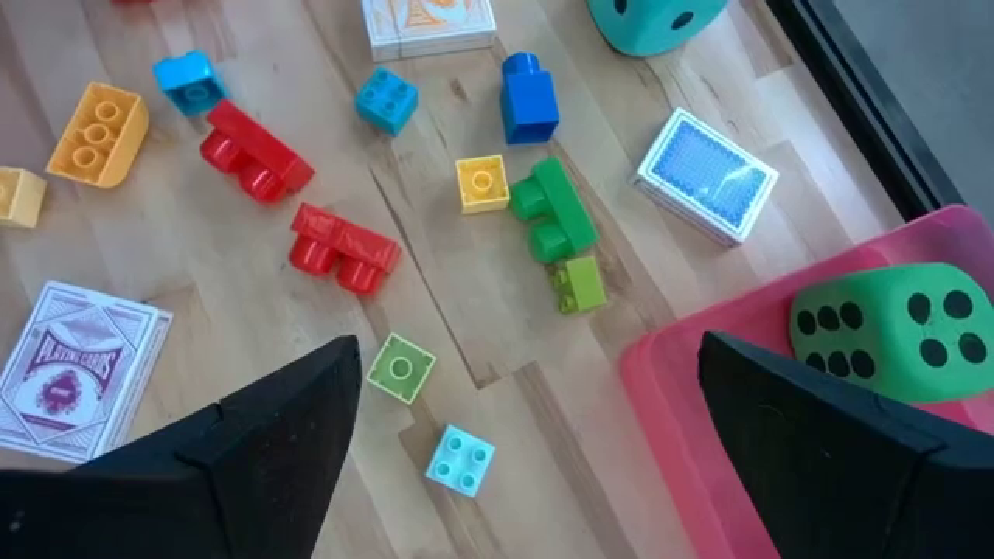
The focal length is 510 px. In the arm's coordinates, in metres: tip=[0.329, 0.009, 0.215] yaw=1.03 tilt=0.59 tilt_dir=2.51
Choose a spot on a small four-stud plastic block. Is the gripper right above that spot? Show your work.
Small four-stud plastic block: at (463, 452)
Going straight down, the gripper lands at: (487, 383)
Gap right in the picture: about -0.015 m
Gap up in the picture: about -0.041 m
Picture right, in the arm's axes = (cos(yaw), sin(yaw)) = (cos(1.03), sin(1.03)) = (0.515, 0.857)
Picture up, in the arm's axes = (-sin(yaw), cos(yaw)) = (-0.857, 0.515)
Move = gap right * picture right + gap up * picture up = -0.015 * (0.515, 0.857) + (-0.041) * (-0.857, 0.515) = (0.027, -0.034) m
Target = tip + move = (0.329, 0.009) + (0.027, -0.034) = (0.356, -0.025) m
Length of the move = sqrt(0.027^2 + (-0.034)^2) = 0.043 m
Lined up (within 0.02 m)? 0.043 >= 0.02, so no
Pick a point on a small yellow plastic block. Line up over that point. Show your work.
Small yellow plastic block: at (98, 146)
Going straight down, the gripper lands at: (487, 383)
Gap right in the picture: about -0.245 m
Gap up in the picture: about 0.140 m
Picture right, in the arm's axes = (cos(yaw), sin(yaw)) = (cos(1.03), sin(1.03)) = (0.515, 0.857)
Picture up, in the arm's axes = (-sin(yaw), cos(yaw)) = (-0.857, 0.515)
Move = gap right * picture right + gap up * picture up = -0.245 * (0.515, 0.857) + 0.140 * (-0.857, 0.515) = (-0.246, -0.138) m
Target = tip + move = (0.329, 0.009) + (-0.246, -0.138) = (0.083, -0.129) m
Length of the move = sqrt((-0.246)^2 + (-0.138)^2) = 0.282 m
Lined up before moving (within 0.02 m)? 0.282 >= 0.02, so no
